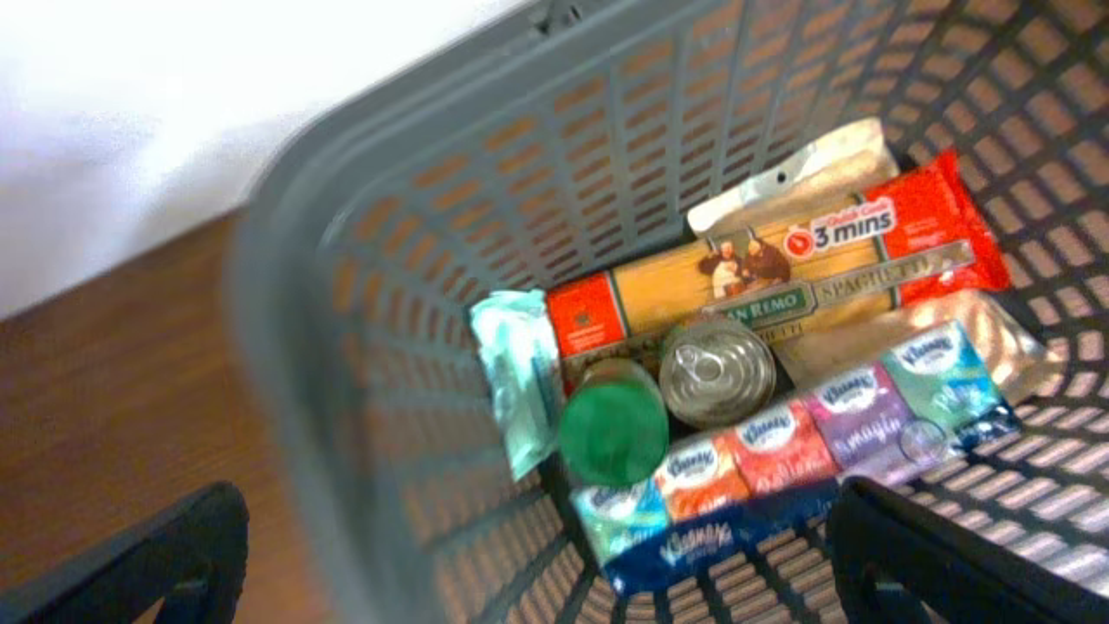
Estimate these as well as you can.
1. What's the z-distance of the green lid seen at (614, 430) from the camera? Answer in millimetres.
335 millimetres from the camera.
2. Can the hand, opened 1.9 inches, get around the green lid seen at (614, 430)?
no
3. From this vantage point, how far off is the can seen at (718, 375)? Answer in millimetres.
I'd estimate 373 millimetres.
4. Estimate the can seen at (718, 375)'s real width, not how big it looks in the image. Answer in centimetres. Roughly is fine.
About 7 centimetres across.
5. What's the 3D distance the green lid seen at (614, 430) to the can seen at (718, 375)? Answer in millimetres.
About 87 millimetres, straight-line.
